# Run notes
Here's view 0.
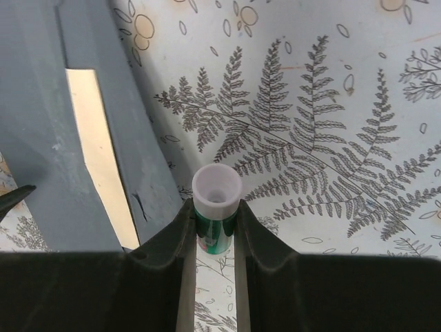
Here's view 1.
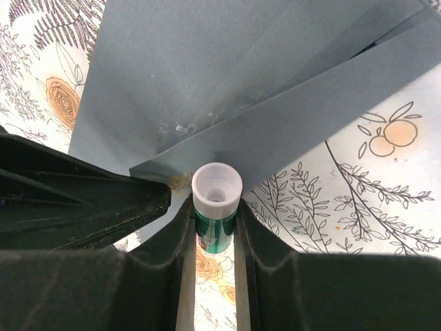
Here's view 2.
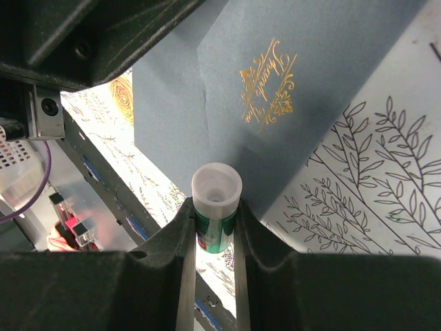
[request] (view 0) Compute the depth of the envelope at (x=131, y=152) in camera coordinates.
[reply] As far as I can tell, the envelope at (x=131, y=152) is 17.6 centimeters from the camera.
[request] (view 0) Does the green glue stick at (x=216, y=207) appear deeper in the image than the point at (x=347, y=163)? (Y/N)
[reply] N
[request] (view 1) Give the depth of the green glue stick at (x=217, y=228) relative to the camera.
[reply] The green glue stick at (x=217, y=228) appears at a camera distance of 11.7 centimeters.
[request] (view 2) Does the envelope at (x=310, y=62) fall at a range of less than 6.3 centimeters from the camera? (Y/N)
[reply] N
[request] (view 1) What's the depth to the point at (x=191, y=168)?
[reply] Along the camera's viewing axis, the point at (x=191, y=168) is 14.3 centimeters out.
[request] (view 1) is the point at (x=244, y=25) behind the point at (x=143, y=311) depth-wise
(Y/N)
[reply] Y
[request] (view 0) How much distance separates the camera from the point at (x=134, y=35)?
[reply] The estimated depth of the point at (x=134, y=35) from the camera is 13.6 centimeters.
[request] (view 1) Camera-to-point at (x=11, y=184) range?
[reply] The camera is separated from the point at (x=11, y=184) by 10.3 centimeters.
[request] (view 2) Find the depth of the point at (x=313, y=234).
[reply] The point at (x=313, y=234) appears at a camera distance of 12.5 centimeters.
